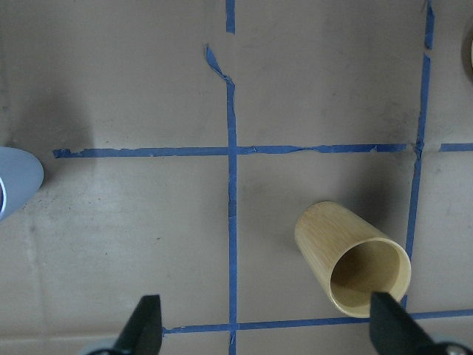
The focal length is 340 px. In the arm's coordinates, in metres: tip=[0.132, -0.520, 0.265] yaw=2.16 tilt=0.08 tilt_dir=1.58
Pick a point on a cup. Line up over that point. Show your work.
Cup: at (353, 259)
Spot straight below the gripper: (233, 194)
Gap right in the image ≈ 0.146 m
Gap up in the image ≈ -0.080 m
Image right, in the arm's axes = (cos(yaw), sin(yaw)) = (cos(2.16), sin(2.16)) = (-0.556, 0.831)
Image up, in the arm's axes = (-sin(yaw), cos(yaw)) = (-0.831, -0.556)
Move = gap right · image right + gap up · image up = 0.146 · (-0.556, 0.831) + (-0.080) · (-0.831, -0.556) = (-0.015, 0.166) m
Goal = tip + move = (0.132, -0.520) + (-0.015, 0.166) = (0.117, -0.354) m
Distance to move = √((-0.015)² + 0.166²) = 0.167 m
Lined up to begin with (within 0.02 m)? 0.167 ≥ 0.02, so no
